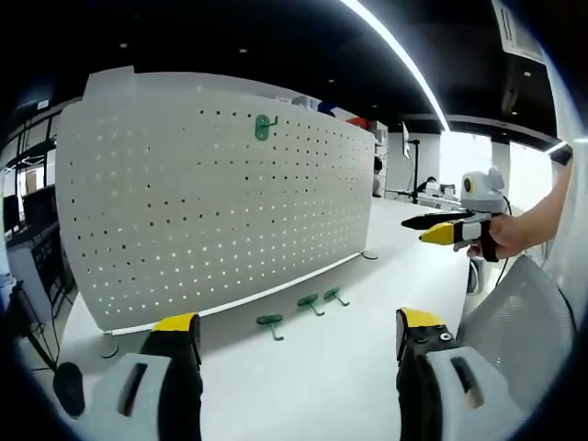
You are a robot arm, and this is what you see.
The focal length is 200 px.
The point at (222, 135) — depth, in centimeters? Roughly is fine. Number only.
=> 25
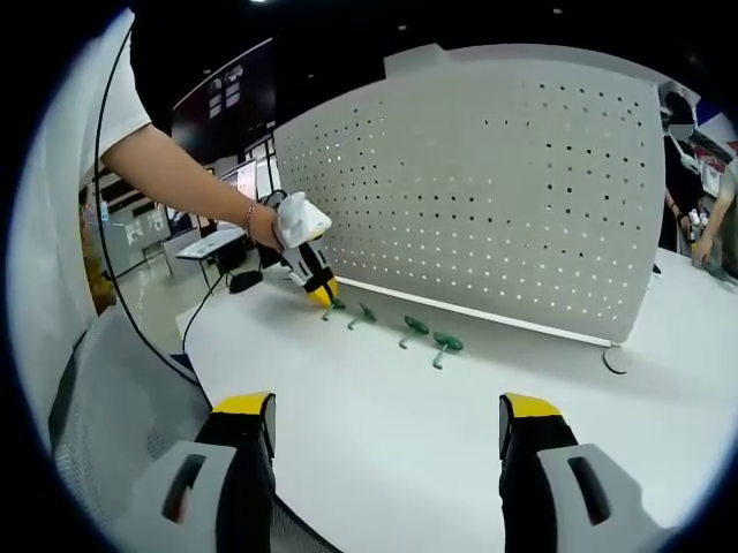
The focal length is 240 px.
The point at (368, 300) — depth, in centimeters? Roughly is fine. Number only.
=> 45
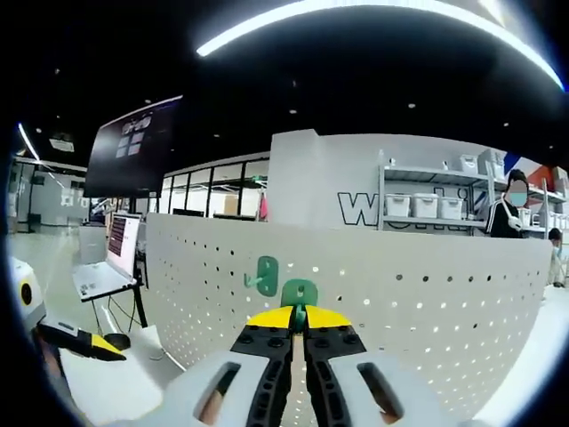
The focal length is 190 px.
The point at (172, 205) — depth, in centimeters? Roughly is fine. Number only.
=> 468
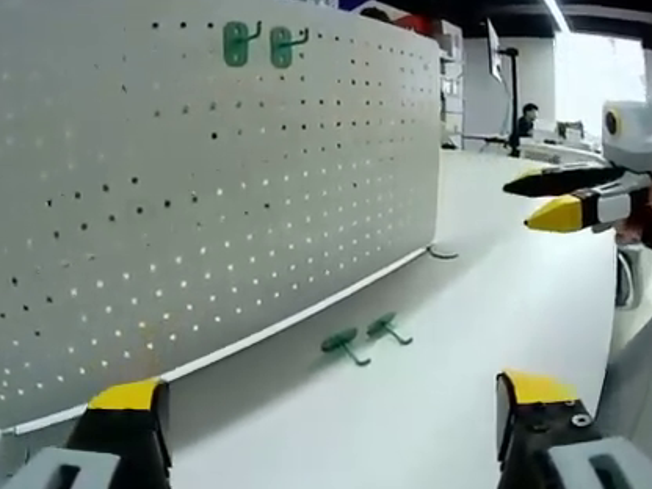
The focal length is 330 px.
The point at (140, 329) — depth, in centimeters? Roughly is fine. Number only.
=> 27
